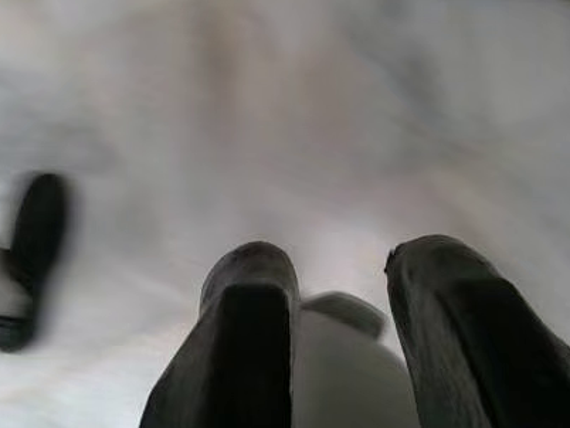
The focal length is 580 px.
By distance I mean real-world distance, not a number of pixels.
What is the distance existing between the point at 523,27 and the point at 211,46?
17.04 inches

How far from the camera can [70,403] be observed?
0.615m

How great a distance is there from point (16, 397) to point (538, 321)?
0.659 metres

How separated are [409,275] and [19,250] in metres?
0.563

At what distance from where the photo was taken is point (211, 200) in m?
0.638

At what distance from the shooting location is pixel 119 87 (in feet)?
2.093

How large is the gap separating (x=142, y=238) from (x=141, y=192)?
5.2 cm

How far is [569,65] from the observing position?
0.792m

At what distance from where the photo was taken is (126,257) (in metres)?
0.629

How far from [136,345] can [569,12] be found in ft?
2.366

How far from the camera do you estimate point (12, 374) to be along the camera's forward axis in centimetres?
61.3

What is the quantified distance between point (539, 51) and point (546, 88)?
5.2 cm

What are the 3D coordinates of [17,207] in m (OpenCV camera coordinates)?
(-0.291, -0.007, 0.604)

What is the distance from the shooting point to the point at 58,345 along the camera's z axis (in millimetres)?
617

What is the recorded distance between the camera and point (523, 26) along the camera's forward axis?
30.92 inches

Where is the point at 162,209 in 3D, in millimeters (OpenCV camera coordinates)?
(-138, -6, 634)

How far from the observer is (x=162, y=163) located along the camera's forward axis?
2.083ft

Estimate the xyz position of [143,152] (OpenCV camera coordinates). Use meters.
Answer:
(-0.159, -0.070, 0.634)
